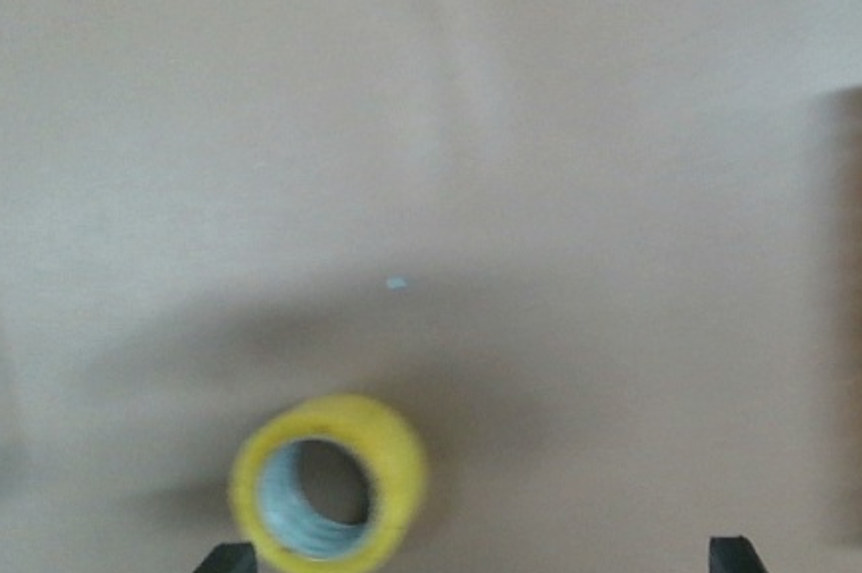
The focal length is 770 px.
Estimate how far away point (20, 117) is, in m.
0.521
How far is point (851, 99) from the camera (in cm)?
45.3
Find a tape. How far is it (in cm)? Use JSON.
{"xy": [321, 550], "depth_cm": 48.7}
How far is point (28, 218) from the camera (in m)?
0.527
